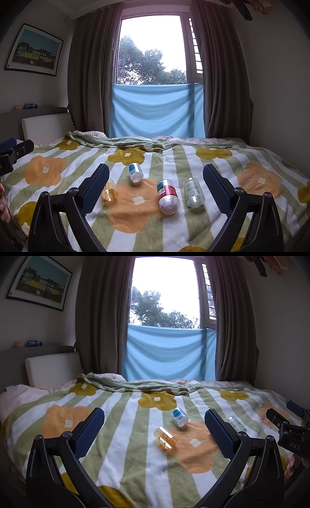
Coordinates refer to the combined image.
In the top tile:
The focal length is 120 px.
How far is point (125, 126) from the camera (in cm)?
134.8
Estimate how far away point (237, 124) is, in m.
1.086
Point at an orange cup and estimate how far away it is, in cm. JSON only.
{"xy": [110, 191], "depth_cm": 37.8}
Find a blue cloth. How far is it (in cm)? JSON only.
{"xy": [156, 110], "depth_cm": 129.9}
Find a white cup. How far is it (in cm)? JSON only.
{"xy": [135, 172], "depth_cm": 49.5}
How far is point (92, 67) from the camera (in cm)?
100.6
